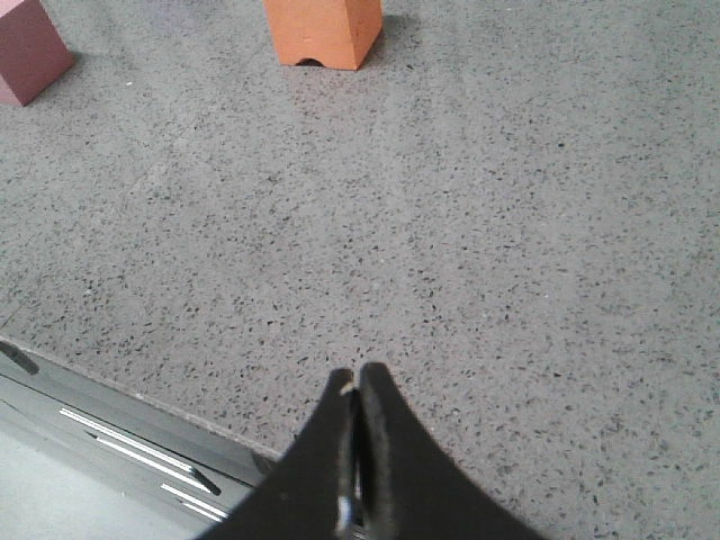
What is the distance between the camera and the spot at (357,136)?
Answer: 340 millimeters
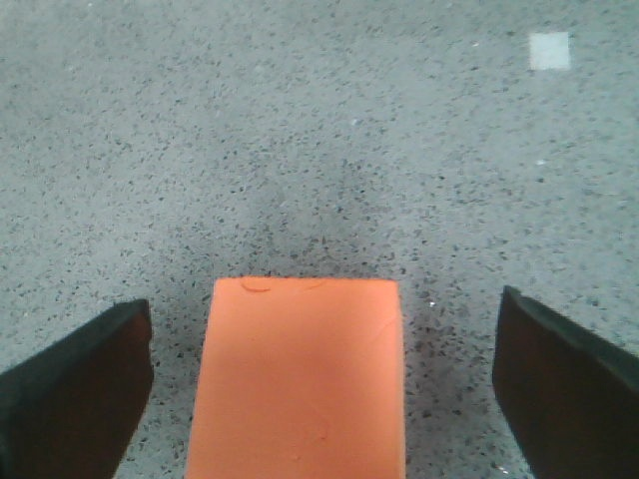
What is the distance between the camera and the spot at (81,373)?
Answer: 82 millimeters
